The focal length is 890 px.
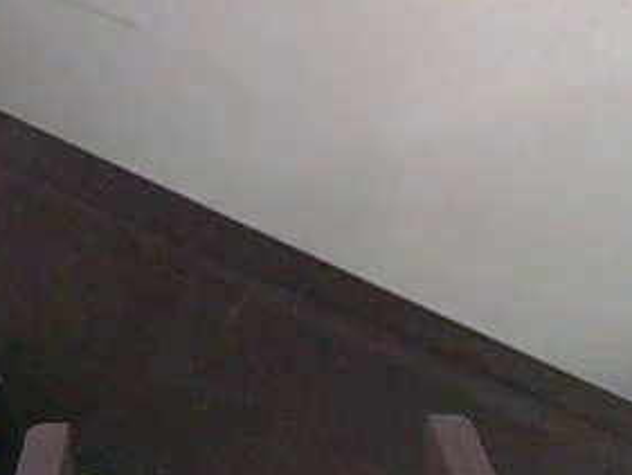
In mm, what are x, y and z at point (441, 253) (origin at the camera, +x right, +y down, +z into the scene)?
(101, 11, 755)

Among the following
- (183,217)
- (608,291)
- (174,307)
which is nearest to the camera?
(174,307)

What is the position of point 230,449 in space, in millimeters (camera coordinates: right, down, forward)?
(-30, 72, 313)

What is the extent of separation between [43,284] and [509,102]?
44.5cm

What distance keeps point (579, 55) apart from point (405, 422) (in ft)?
1.29

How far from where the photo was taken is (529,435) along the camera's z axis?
38.2 centimetres

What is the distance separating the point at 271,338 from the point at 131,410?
7.7 centimetres

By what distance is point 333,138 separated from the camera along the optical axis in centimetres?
72.5

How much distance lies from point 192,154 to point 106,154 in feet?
0.26

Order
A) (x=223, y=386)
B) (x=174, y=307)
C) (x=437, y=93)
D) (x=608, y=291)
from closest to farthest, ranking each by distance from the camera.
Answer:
(x=223, y=386) → (x=174, y=307) → (x=437, y=93) → (x=608, y=291)

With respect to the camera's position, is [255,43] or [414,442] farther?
[255,43]

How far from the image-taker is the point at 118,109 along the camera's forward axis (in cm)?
74.8

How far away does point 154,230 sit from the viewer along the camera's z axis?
1.302 feet

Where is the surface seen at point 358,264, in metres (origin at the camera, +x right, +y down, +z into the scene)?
(0.034, 0.021, 0.775)

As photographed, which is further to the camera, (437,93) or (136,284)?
(437,93)

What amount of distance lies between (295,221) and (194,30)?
7.27 inches

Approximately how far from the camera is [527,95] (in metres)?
0.68

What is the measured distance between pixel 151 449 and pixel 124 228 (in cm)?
11.9

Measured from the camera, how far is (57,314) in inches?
12.93

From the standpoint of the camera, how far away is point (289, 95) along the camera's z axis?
714 mm

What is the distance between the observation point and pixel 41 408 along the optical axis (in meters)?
0.29

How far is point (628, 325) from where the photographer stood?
2.473 feet
